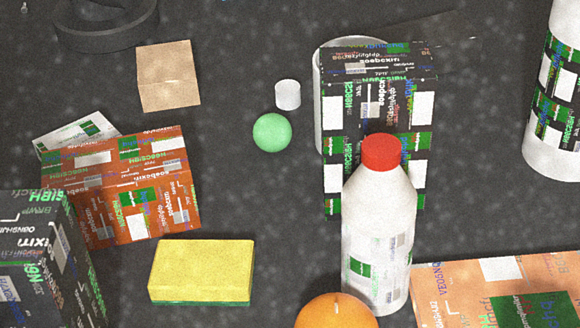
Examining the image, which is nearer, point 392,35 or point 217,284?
point 217,284

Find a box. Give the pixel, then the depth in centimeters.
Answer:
(167, 76), 86.0 centimeters

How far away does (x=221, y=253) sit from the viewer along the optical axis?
26.41 inches

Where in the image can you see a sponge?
[202,272]

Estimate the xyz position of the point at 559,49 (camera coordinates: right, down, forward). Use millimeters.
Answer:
(247, -105, 675)

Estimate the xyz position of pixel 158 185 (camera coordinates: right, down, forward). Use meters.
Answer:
(-0.122, 0.020, 0.682)

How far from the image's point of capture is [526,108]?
0.847 metres

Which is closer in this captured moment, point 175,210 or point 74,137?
point 175,210

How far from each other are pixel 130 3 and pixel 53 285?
0.553 m

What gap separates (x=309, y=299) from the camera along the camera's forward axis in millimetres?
660

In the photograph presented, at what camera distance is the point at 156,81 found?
85.3 cm

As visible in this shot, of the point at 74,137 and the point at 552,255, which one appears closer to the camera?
the point at 552,255

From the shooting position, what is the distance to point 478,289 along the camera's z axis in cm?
63.6

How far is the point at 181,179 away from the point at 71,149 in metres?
0.116

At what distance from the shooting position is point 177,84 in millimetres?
856

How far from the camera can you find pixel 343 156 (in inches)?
26.48

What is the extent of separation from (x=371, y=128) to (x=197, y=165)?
0.759 ft

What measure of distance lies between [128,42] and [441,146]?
1.431 feet

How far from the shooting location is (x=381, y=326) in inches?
25.00

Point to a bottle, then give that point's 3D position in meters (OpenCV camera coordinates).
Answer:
(378,227), at (0.068, 0.049, 0.567)
